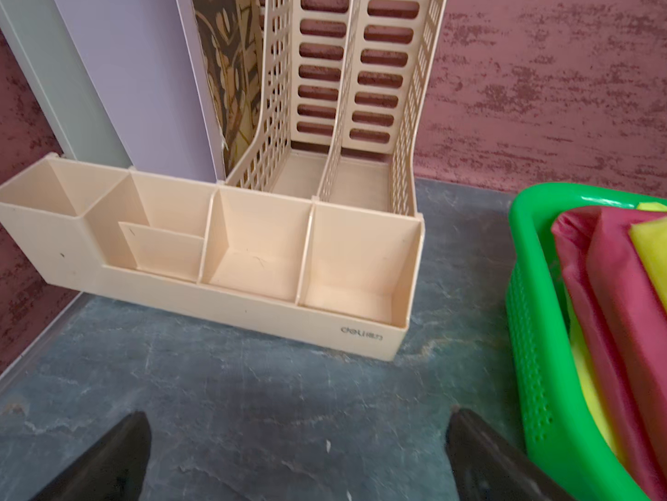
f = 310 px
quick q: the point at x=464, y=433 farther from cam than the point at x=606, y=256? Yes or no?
no
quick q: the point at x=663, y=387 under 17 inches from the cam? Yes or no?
yes
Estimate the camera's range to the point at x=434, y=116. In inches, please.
18 inches
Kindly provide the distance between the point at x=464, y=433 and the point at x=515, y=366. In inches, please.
8 inches
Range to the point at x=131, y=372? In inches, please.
9 inches
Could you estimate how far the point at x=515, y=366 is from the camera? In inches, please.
10 inches
